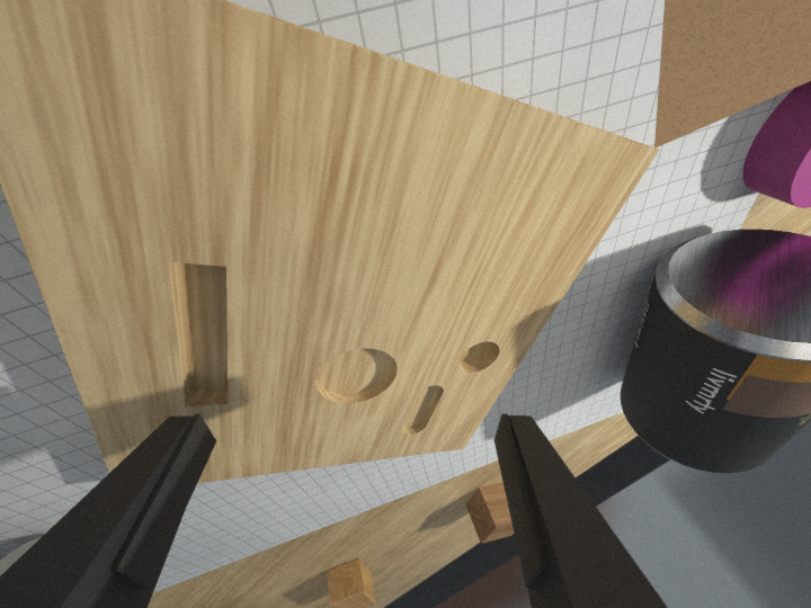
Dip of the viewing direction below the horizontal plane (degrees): 48
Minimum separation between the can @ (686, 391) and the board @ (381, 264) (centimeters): 4.2
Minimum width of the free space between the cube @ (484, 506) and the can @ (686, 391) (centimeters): 12.9
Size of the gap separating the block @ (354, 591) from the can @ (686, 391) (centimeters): 26.1
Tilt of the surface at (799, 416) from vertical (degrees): 79
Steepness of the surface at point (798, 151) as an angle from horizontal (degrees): 90
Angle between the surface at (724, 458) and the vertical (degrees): 59
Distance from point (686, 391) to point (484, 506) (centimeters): 19.2
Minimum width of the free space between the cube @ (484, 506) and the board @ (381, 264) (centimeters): 11.2
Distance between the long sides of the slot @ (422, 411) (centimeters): 1.3
